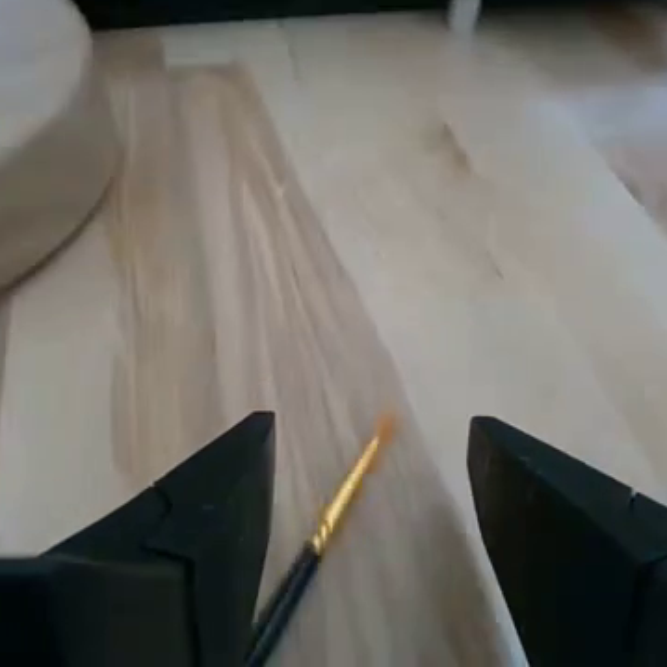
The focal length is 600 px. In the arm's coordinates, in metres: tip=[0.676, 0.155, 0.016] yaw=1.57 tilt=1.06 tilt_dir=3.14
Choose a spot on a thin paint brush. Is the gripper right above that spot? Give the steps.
Thin paint brush: at (337, 498)
Spot straight below the gripper: (369, 480)
Gap right in the image ≈ -0.006 m
Gap up in the image ≈ -0.004 m
Image right, in the arm's axes = (cos(yaw), sin(yaw)) = (cos(1.57), sin(1.57)) = (0.001, 1.000)
Image up, in the arm's axes = (-sin(yaw), cos(yaw)) = (-1.000, 0.001)
Move = gap right · image right + gap up · image up = -0.006 · (0.001, 1.000) + (-0.004) · (-1.000, 0.001) = (0.004, -0.006) m
Goal = tip + move = (0.676, 0.155) + (0.004, -0.006) = (0.680, 0.149) m
Length of the move = √(0.004² + (-0.006)²) = 0.007 m
Lined up (within 0.02 m)? 0.007 < 0.02, so yes
